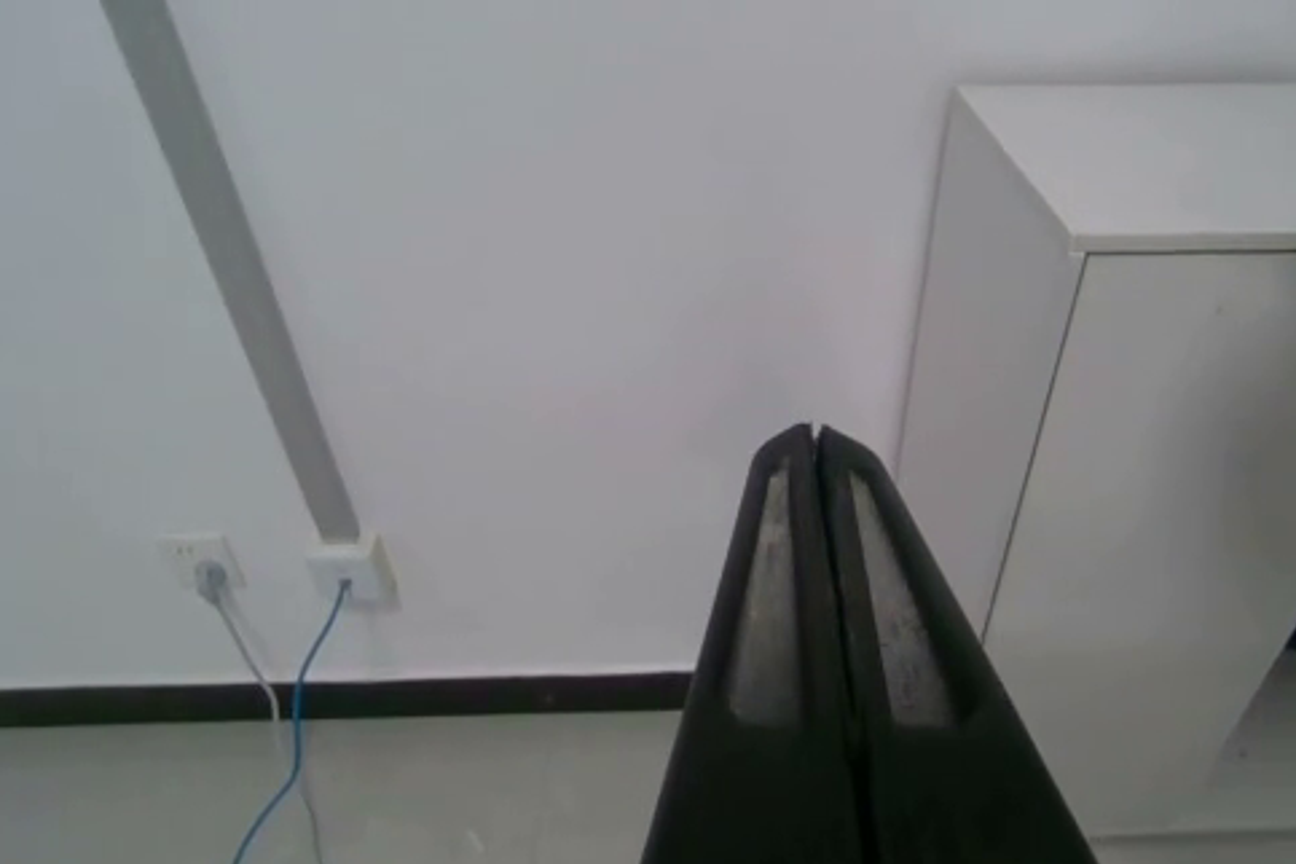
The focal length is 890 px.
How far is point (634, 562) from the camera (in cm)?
98.0
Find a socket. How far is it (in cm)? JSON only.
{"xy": [344, 562], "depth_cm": 92.0}
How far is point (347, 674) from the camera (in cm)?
108.6
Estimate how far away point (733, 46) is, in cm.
64.1
